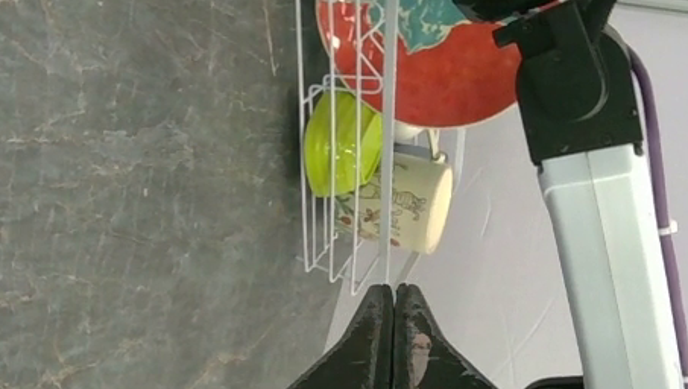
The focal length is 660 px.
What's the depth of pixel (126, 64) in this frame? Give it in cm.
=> Depth: 41.6 centimetres.
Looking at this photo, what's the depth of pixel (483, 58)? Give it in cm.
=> It's roughly 59.9 centimetres from the lens.
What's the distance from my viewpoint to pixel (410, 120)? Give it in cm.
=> Pixel (410, 120) sits about 63.1 centimetres away.
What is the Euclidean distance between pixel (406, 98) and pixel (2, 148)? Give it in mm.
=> About 373 millimetres apart.
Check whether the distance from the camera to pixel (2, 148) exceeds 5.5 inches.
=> yes
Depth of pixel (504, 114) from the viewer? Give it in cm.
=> That's 93.1 centimetres.
